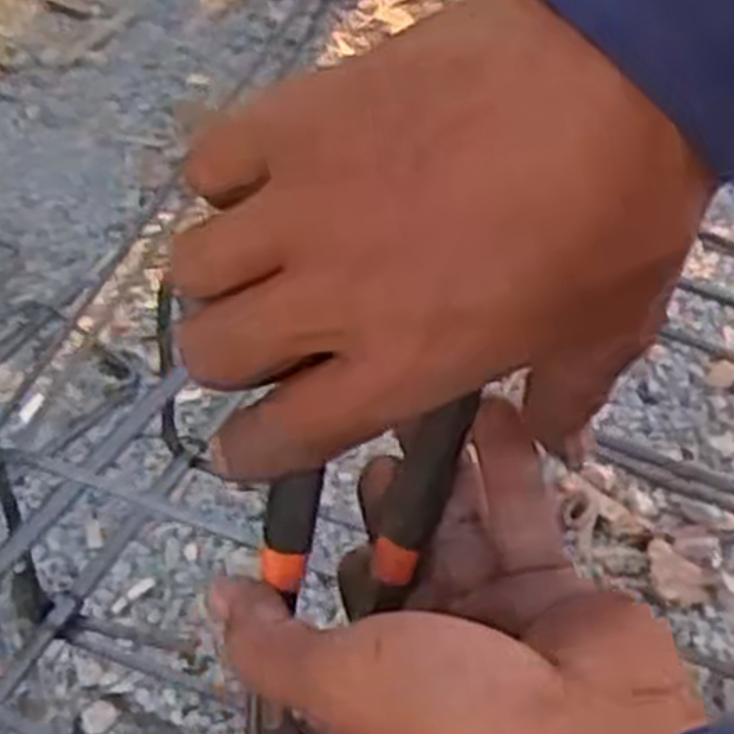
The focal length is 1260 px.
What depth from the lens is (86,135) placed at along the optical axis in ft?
4.41

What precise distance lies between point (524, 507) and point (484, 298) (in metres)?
0.09

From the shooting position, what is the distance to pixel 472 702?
0.28 m

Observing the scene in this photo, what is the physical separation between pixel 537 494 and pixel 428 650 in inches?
2.52

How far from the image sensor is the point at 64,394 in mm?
1023

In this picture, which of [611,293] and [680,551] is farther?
[680,551]

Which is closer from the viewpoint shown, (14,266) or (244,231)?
(244,231)

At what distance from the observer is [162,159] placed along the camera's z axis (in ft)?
4.22

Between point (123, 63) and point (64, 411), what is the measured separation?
1.868 feet

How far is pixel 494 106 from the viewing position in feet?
0.85

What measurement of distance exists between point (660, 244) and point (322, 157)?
0.08 metres

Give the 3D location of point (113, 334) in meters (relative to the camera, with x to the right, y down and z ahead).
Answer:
(-0.213, -0.027, 1.073)

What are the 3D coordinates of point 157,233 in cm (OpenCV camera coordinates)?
(-19.3, -12.2, 117.9)

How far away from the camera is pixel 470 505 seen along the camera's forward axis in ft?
1.19

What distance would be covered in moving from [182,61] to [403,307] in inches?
49.24

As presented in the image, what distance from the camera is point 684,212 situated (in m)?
0.27

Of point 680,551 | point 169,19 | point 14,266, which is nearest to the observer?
point 680,551

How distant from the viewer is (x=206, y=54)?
1.47 meters

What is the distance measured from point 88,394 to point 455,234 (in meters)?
0.80

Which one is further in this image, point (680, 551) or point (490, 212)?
point (680, 551)

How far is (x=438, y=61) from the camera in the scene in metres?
0.27

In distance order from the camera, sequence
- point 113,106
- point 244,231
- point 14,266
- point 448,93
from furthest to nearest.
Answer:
point 113,106, point 14,266, point 244,231, point 448,93

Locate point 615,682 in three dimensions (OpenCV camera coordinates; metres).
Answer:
(0.059, 0.075, 0.294)
